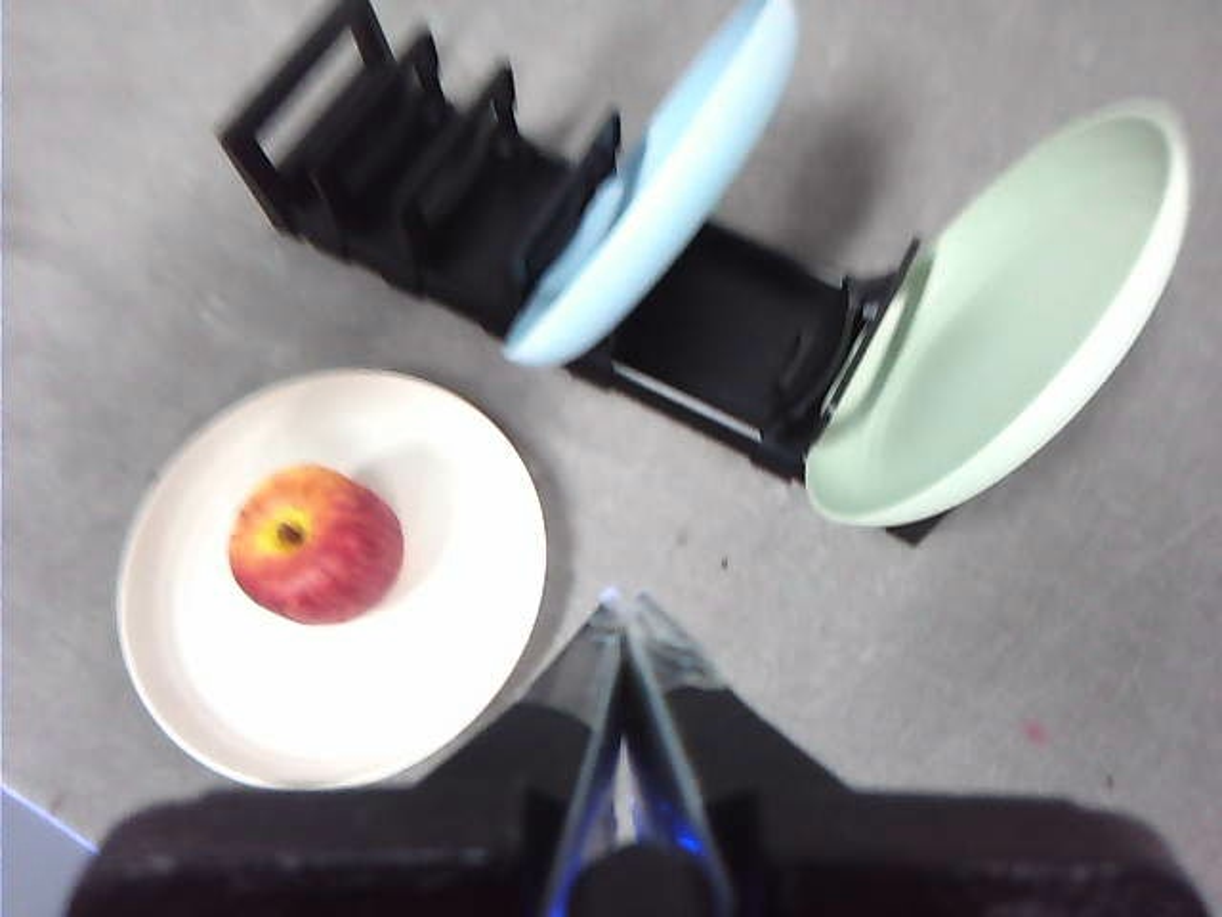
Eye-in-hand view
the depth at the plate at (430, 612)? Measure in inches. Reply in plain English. The range from the camera to the plate at (430, 612) is 16.6 inches.
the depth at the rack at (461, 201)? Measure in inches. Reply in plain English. The range from the camera to the rack at (461, 201) is 19.2 inches.
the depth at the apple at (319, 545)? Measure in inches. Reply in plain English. The range from the camera to the apple at (319, 545) is 14.4 inches.
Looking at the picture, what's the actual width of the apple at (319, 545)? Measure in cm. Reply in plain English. The apple at (319, 545) is approximately 7.2 centimeters in width.
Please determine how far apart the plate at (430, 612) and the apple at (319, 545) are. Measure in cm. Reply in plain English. The segment joining the plate at (430, 612) and the apple at (319, 545) has a length of 7.6 centimeters.
